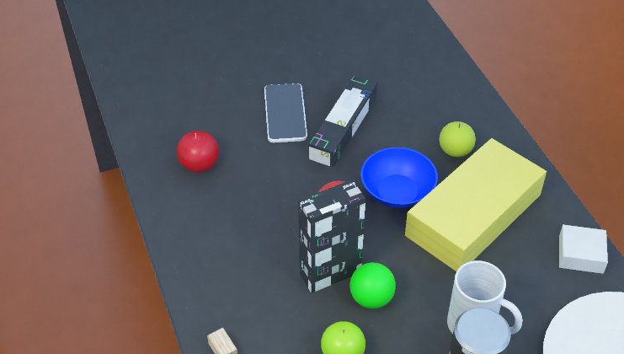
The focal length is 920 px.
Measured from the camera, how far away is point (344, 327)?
50.25 inches

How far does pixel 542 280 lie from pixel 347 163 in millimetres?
377

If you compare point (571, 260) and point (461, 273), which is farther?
point (571, 260)

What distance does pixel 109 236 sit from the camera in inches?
91.61

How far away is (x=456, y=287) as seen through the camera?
1265 mm

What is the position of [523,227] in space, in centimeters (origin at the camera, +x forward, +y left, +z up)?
(146.4, -33.6, -8.1)

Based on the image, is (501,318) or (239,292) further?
(239,292)

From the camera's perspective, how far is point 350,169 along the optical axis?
154.9 cm

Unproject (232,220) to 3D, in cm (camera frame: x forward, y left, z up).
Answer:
(147.7, 12.6, -6.9)

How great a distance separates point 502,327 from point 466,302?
67mm

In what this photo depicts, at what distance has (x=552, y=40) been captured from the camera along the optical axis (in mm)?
2833

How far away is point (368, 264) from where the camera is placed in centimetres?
134.4

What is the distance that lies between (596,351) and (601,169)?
1.250 m

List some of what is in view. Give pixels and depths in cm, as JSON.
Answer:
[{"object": "box", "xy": [583, 249], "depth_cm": 139.8}, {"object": "can", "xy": [480, 340], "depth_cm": 119.9}, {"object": "ball", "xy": [372, 285], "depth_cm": 131.8}, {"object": "block", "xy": [222, 346], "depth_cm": 129.3}]

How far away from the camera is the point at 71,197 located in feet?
7.918

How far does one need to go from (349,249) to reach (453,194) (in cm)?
20.1

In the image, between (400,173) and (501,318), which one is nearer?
(501,318)

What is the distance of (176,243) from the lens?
1.447m
